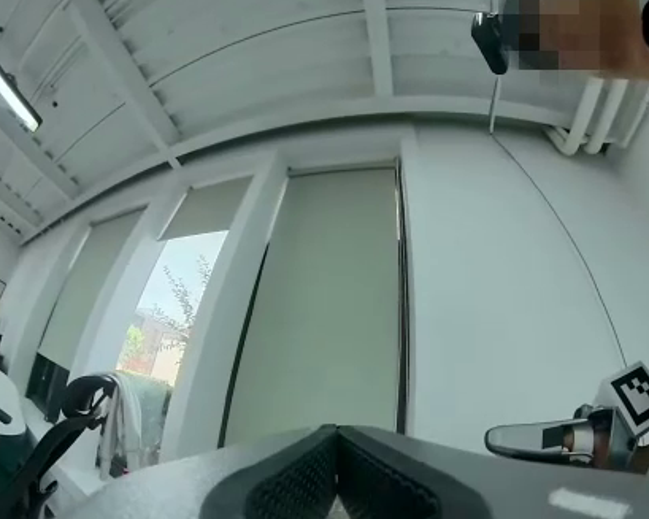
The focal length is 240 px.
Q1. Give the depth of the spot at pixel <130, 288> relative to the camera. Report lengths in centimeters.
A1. Approximately 124.2 centimeters.

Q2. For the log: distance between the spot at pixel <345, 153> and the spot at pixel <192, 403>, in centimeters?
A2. About 154.3 centimeters.

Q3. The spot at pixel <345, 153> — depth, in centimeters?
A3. About 150.1 centimeters from the camera.

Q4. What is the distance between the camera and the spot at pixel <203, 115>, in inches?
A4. Estimated at 64.3 inches.

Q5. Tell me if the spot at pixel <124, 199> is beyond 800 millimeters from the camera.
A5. Yes.

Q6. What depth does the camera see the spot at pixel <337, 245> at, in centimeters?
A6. It's 120.9 centimeters away.

